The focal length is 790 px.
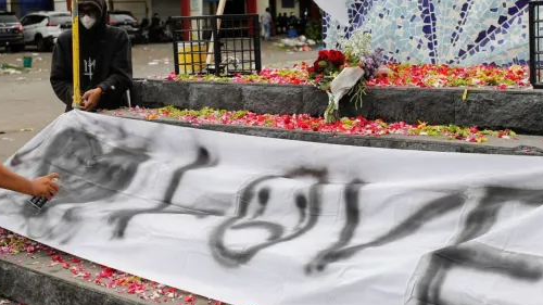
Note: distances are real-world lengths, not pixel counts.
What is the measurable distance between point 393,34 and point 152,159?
148 inches

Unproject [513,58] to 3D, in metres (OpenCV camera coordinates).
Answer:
(2.21, -0.86, 7.21)

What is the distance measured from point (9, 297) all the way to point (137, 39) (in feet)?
94.6

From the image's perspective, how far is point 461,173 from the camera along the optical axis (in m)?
3.54

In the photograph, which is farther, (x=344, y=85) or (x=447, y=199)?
(x=344, y=85)

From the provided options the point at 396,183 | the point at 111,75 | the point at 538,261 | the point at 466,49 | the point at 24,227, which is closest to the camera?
the point at 538,261

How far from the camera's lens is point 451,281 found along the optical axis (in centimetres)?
322

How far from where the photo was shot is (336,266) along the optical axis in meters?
3.52

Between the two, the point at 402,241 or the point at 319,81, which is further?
the point at 319,81

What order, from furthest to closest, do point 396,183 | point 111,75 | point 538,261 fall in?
point 111,75
point 396,183
point 538,261

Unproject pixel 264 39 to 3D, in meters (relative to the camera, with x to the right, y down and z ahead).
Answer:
(-0.31, -5.06, 35.26)

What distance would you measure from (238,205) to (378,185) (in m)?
0.87

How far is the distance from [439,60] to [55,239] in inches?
174

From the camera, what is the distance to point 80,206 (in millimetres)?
4859

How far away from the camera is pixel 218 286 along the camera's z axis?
380 centimetres

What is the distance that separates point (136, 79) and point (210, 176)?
115 inches

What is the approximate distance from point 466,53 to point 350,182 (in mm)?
4002

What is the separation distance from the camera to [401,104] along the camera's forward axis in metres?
5.40

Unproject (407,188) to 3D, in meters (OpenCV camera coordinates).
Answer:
(0.62, 0.16, 3.64)

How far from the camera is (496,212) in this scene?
3.35 m

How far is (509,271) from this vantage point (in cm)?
313

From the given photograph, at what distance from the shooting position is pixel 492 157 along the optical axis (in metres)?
3.49

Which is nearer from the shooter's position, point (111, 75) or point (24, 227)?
point (24, 227)
